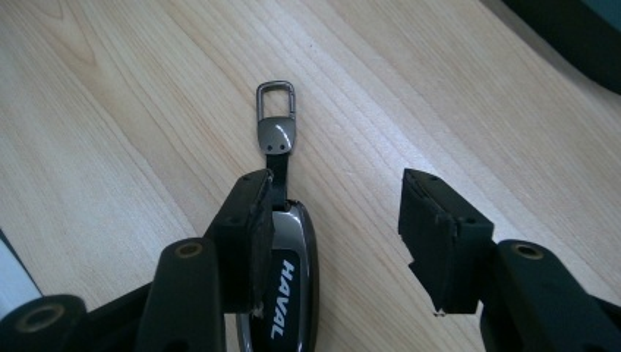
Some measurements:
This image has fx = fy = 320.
Operator: How much jaw opening does the metal carabiner clip @ [277, 128] require? (in m)
Robot: 0.021
